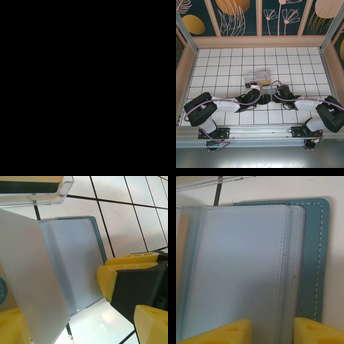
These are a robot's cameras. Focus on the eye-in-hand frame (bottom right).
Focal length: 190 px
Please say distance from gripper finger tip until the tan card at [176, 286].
Approximately 6.4 centimetres.
